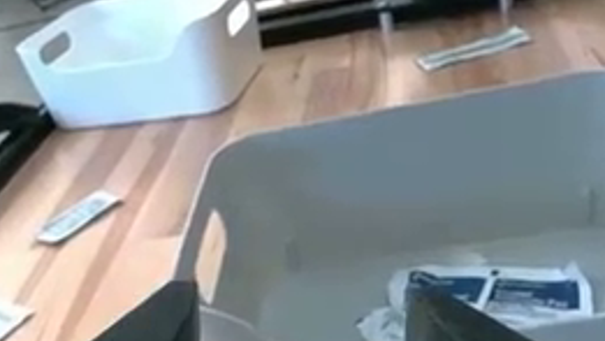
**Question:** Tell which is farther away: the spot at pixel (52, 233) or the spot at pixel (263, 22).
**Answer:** The spot at pixel (263, 22).

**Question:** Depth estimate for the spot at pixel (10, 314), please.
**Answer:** 43.1 centimetres.

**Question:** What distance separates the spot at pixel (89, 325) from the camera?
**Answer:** 40.6 centimetres.

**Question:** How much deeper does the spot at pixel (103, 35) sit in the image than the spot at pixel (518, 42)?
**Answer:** 14.1 centimetres.

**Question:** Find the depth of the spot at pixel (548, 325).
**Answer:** 24.6 centimetres.

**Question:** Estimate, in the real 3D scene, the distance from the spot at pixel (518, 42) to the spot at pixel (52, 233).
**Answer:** 39.3 centimetres.

